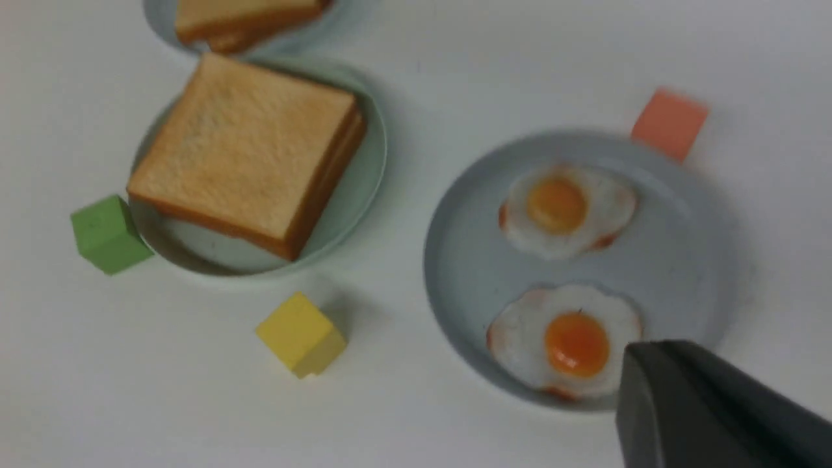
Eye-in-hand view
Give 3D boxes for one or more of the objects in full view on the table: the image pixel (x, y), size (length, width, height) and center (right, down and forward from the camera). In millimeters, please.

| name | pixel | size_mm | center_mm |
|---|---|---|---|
| yellow cube | [300, 335] | [39, 34, 36] | [-66, 65, 358] |
| gray plate | [676, 260] | [184, 172, 18] | [98, 14, 371] |
| green cube | [106, 234] | [38, 38, 34] | [-205, 3, 411] |

